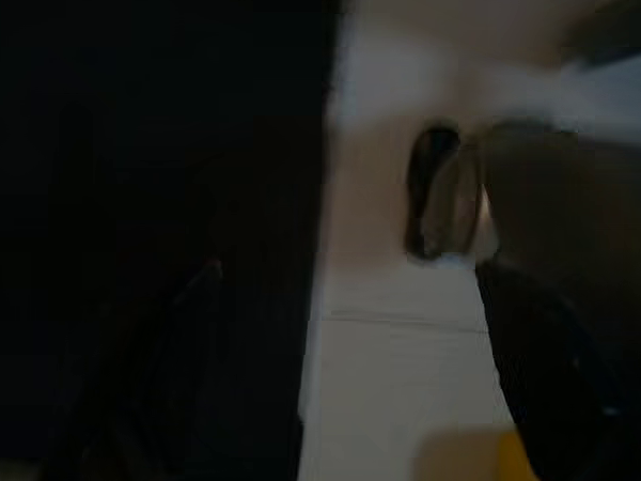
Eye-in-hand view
which one is more distant the spot at pixel [412, 228] or the spot at pixel [560, 334]
[1] the spot at pixel [412, 228]
[2] the spot at pixel [560, 334]
[1] the spot at pixel [412, 228]
What's the distance from my viewpoint to the spot at pixel [407, 160]?
[1] 238.9 cm
[2] 115.4 cm
[3] 55.8 cm
[3] 55.8 cm
which is nearer, the spot at pixel [572, 363] or the spot at pixel [441, 119]
[1] the spot at pixel [572, 363]
[2] the spot at pixel [441, 119]
[1] the spot at pixel [572, 363]
